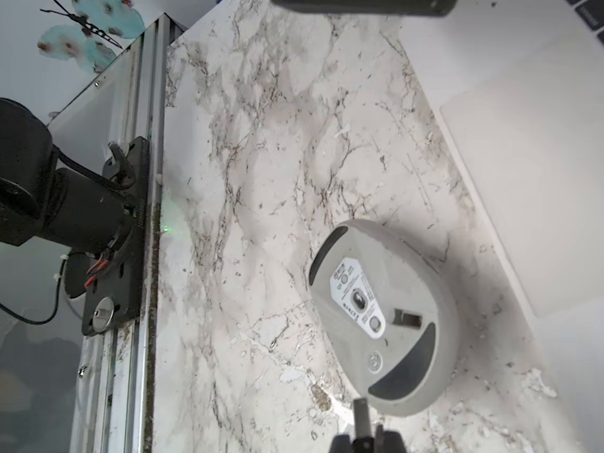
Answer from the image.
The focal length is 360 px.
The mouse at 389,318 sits 6 inches from the camera.
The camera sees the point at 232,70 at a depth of 16 inches.
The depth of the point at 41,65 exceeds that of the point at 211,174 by 9 inches.
